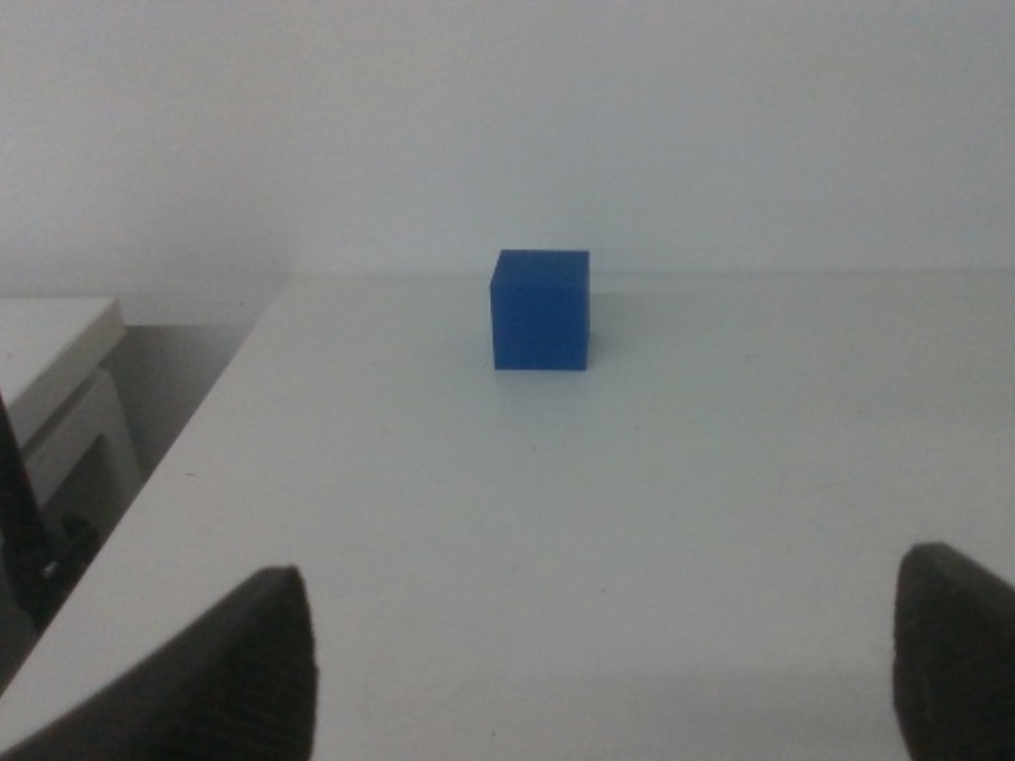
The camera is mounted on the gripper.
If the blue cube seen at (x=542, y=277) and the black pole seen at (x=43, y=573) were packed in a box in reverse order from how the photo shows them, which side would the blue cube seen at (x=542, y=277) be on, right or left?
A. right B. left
B
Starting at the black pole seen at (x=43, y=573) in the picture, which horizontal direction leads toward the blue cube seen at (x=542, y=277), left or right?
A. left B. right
B
